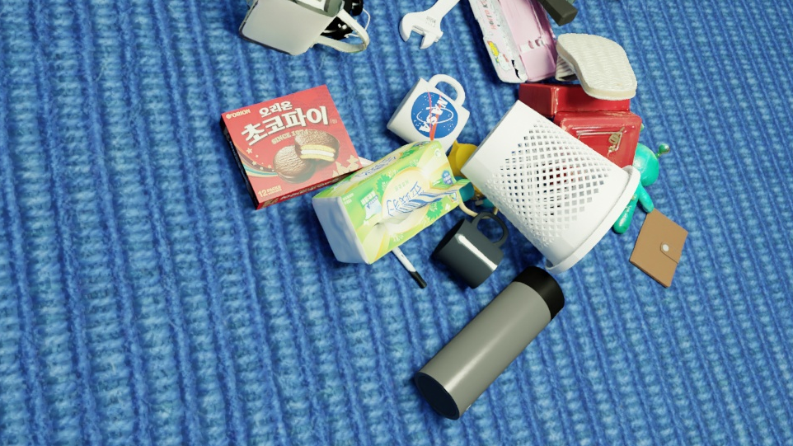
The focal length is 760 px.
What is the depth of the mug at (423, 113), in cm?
114.6
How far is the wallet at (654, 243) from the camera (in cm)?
131.2
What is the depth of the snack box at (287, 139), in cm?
105.3
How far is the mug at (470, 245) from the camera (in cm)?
110.6
